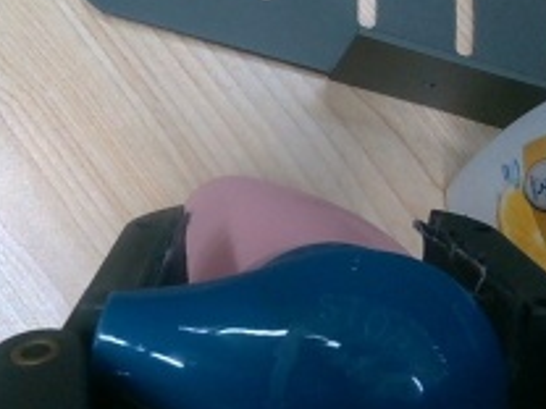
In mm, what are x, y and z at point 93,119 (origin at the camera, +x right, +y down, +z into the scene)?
(-66, -31, 209)

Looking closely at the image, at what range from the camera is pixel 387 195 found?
0.221 m

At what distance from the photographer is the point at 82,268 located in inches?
7.95

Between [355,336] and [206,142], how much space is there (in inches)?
6.03

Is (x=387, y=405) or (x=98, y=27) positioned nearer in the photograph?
(x=387, y=405)

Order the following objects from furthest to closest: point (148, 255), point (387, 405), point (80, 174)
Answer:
point (80, 174) → point (148, 255) → point (387, 405)

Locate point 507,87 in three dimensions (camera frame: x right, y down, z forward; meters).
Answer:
(0.078, -0.039, 0.195)

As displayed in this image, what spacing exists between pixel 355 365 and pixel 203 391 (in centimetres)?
1.9

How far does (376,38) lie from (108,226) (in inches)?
4.42

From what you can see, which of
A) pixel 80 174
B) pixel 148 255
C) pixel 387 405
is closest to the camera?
pixel 387 405

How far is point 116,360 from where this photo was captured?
71mm

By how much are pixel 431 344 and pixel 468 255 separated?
25 millimetres

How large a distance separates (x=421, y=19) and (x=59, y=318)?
0.179m

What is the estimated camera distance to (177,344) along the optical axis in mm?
71

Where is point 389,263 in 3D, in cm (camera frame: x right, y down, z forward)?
(1.6, 0.8, 7.8)

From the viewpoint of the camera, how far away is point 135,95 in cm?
21.2

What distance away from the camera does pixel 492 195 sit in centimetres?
18.8

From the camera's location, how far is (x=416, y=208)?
22.2 centimetres

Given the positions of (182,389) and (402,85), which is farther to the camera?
(402,85)

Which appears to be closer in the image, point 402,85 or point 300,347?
point 300,347

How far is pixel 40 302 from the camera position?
0.650 feet

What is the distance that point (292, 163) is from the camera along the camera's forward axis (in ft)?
0.713

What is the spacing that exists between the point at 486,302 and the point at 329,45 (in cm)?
15.7
